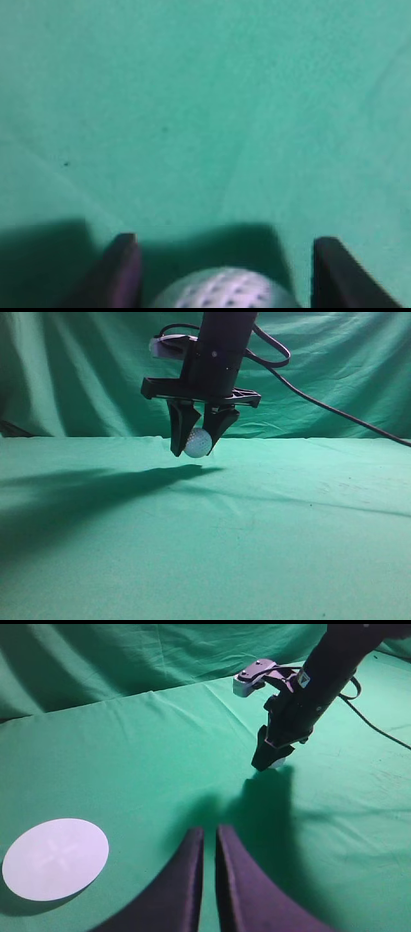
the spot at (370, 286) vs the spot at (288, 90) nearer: the spot at (370, 286)
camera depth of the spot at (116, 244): 11.4 cm
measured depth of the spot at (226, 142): 15.1 cm
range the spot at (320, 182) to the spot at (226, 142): 2.9 cm
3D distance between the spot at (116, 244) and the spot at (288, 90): 6.6 cm
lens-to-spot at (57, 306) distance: 8.9 cm
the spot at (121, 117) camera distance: 15.4 cm
